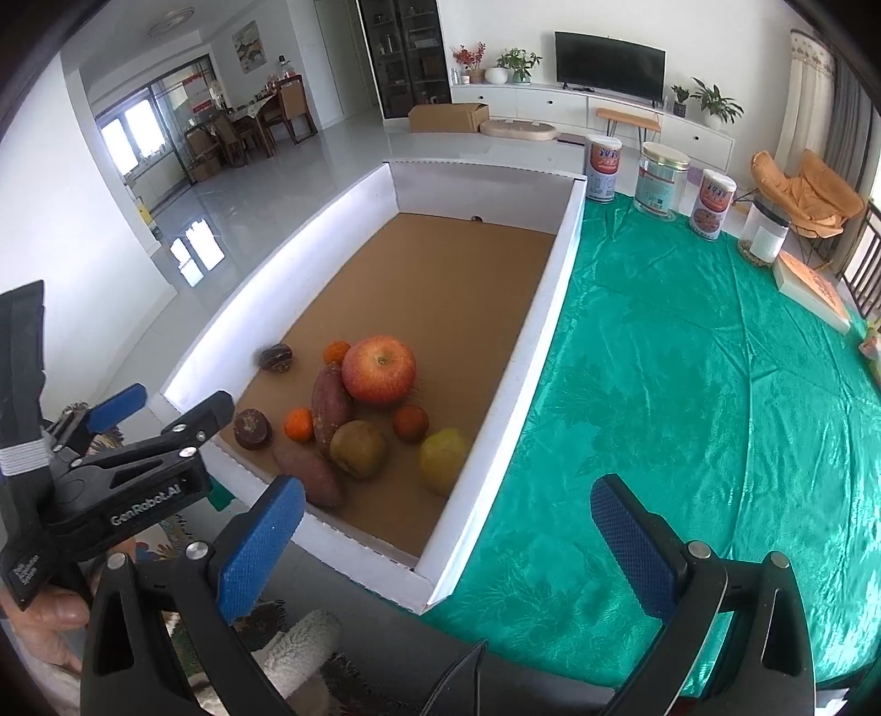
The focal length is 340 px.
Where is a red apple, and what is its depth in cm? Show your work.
Position in the image: (378, 366)
Endpoints: (342, 370), (415, 370)
Size in pixels = 415 - 342 = 73 px
Physical size ≈ 6.4 cm
Distance from the camera = focal length · physical size / size in pixels = 340 · 6.4 / 73 = 29.8 cm
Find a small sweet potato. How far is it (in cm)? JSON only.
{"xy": [331, 403], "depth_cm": 28.6}
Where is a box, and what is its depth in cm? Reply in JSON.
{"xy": [466, 115], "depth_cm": 209.0}
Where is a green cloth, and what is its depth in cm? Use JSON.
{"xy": [686, 379], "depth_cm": 29.6}
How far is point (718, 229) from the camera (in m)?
0.403
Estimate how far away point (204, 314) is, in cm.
140.2
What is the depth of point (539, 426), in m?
0.293
